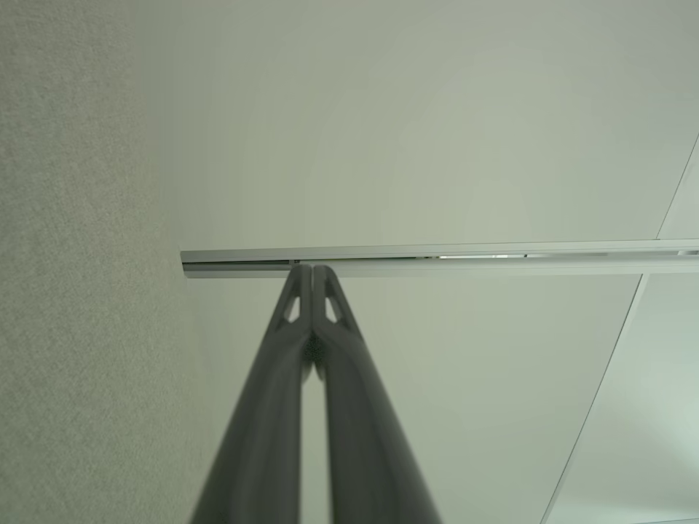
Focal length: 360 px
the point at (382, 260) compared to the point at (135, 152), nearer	the point at (135, 152)
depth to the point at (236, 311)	79.1cm
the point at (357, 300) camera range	79.5cm
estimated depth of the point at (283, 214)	69.7cm
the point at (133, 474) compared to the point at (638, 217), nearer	the point at (133, 474)
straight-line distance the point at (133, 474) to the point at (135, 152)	26.7cm
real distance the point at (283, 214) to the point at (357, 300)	25.2cm
